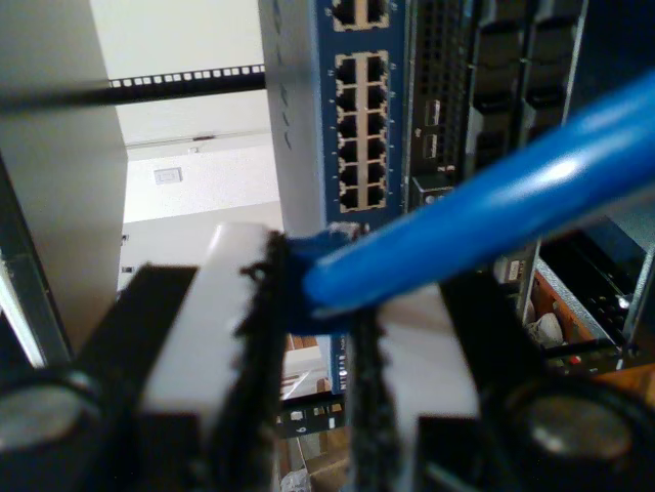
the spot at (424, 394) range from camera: 6.9 cm.
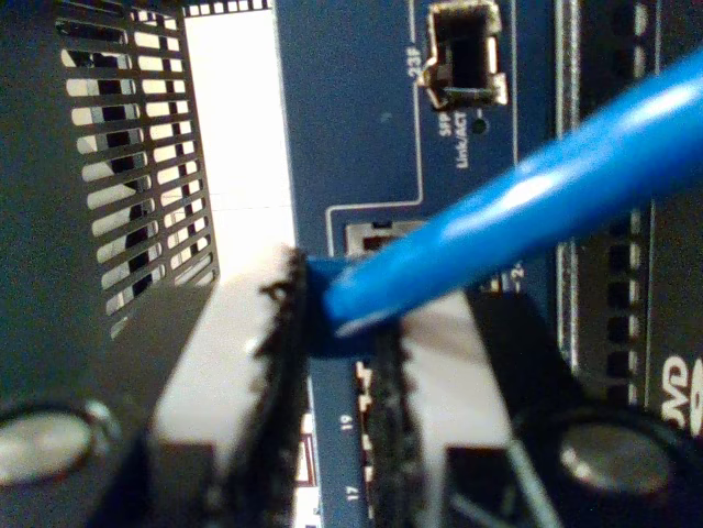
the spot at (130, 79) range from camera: 41.6 cm.
